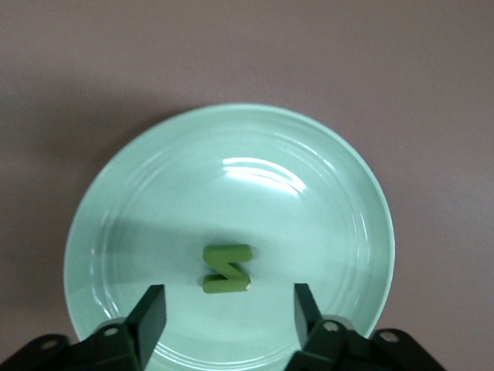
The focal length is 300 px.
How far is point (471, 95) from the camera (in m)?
0.213
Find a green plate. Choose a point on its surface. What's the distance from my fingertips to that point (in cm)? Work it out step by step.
Where the fingertips would meet: at (229, 295), depth ≈ 16.4 cm
Green plate: at (256, 175), depth ≈ 18.6 cm
Forward = object depth - fingertip depth = 18.6 - 16.4 = 2.2 cm
Right of the fingertips ≈ 1.6 cm
Down from the fingertips ≈ -6.6 cm
Straight-line distance = √(forward² + right² + down²) = √(2.2² + 1.6² + (-6.6)²) = 7.1 cm
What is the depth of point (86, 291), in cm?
16.7
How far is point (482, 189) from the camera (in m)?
0.227
